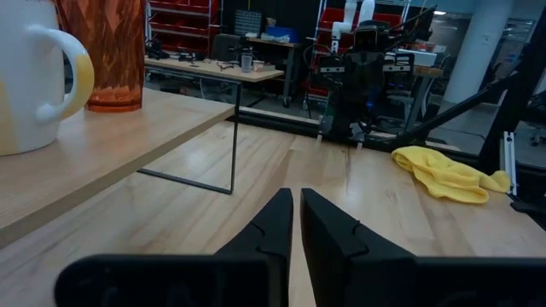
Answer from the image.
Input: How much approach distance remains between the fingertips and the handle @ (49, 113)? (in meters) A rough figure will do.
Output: Approx. 0.09 m
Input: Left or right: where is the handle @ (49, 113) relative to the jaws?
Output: Left
